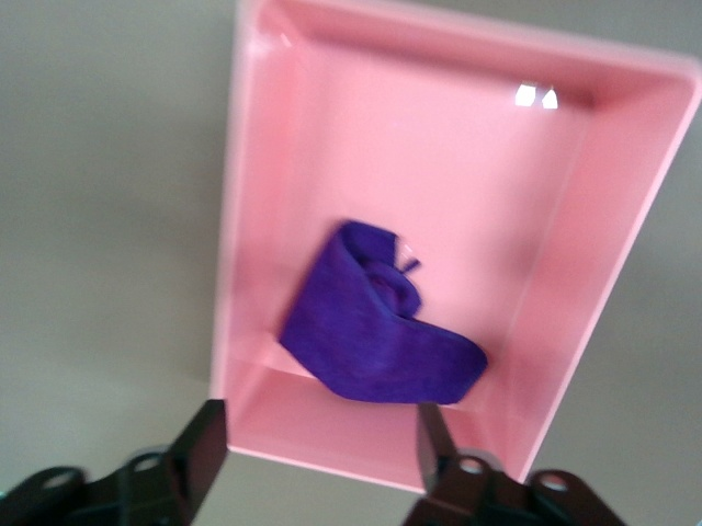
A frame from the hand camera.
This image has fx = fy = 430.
the spot at (574, 25) camera distance (cm) = 29.6
nearer the camera, the spot at (92, 302) or the spot at (324, 186) = spot at (324, 186)
less depth (the spot at (621, 167) vs the spot at (491, 376)) = spot at (621, 167)
line length the spot at (101, 153) to the spot at (621, 167) (cm) = 40.3
the spot at (101, 153) camera range (cm) = 36.3
